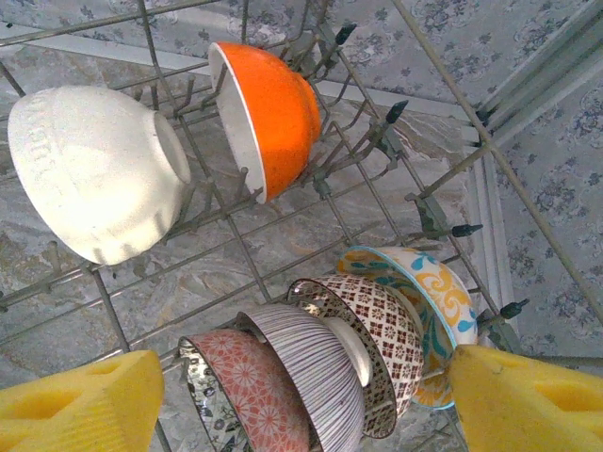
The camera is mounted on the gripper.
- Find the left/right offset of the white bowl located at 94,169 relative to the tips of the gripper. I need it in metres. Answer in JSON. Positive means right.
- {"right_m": -0.109}
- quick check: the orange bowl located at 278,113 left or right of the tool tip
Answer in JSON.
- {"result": "left"}
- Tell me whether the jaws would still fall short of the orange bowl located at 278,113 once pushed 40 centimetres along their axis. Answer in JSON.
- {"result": false}
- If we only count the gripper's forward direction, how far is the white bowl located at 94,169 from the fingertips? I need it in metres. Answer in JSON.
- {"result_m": 0.115}
